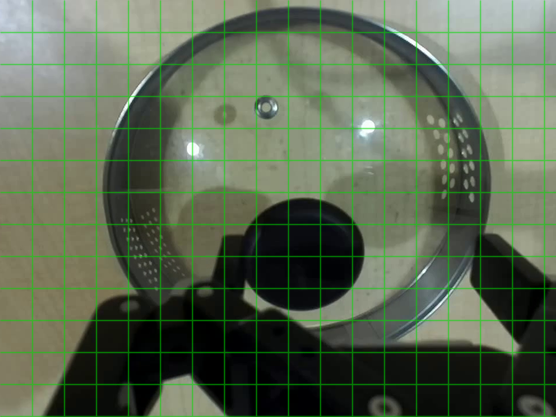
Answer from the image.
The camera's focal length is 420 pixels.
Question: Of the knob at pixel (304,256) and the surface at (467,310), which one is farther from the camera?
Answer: The surface at (467,310)

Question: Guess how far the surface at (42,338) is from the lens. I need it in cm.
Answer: Around 29.9 cm

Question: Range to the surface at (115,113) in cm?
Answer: Around 24.2 cm

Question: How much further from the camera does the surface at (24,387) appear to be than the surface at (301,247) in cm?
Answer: Around 13.7 cm

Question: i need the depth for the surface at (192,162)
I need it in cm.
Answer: Around 25.0 cm

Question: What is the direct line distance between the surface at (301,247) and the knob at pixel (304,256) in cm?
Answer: Around 0.4 cm

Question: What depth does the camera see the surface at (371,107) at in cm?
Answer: Around 23.8 cm

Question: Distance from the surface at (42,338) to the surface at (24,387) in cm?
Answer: Around 5.0 cm

